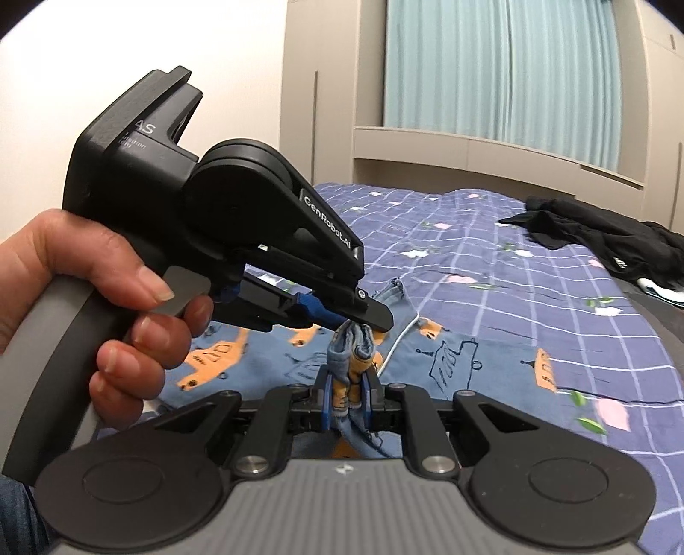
### How much is the distance from point 84,361 to point 425,424 in inches?
4.5 inches.

### What's the z-distance of the white drawstring from the camera in inches?
10.9 inches.

### Locate the bedspread and estimate the distance from the camera (inches).
535,299, 15.3 inches

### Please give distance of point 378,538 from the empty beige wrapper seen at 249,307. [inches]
There isn't an empty beige wrapper in this view.

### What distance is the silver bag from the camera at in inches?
I can't spot any silver bag.

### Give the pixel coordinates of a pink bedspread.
I can't spot any pink bedspread.

